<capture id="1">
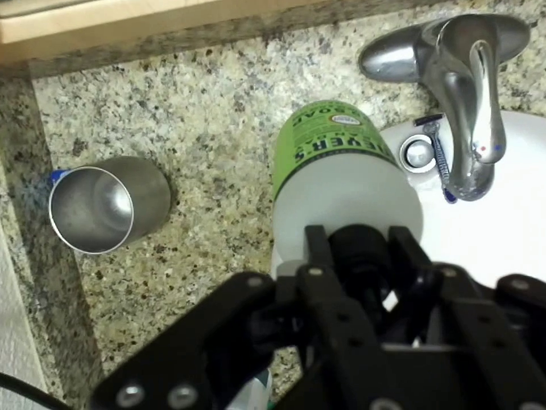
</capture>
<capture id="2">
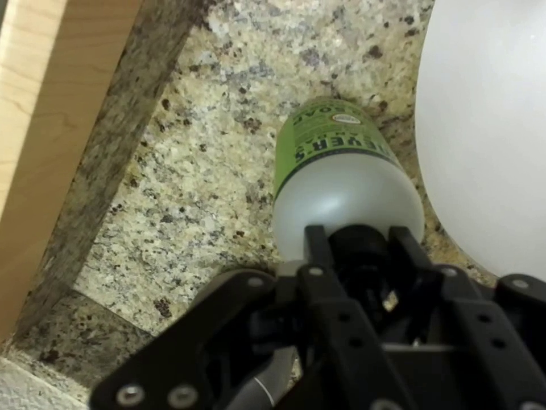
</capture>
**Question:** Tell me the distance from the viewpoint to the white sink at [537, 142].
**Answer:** 26.7 cm

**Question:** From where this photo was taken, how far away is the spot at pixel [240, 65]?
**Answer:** 28.2 cm

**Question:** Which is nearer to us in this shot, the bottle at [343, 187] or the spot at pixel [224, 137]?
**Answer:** the bottle at [343, 187]

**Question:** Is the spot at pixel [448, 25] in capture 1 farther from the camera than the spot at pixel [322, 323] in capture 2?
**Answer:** yes

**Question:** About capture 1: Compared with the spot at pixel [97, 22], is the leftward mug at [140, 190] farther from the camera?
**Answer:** yes

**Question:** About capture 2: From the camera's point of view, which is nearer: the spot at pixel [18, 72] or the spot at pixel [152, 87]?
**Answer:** the spot at pixel [18, 72]

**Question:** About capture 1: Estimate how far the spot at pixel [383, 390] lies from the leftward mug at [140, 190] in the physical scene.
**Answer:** 35.0 cm

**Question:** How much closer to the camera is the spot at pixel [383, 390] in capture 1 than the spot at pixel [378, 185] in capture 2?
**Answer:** 9.5 cm

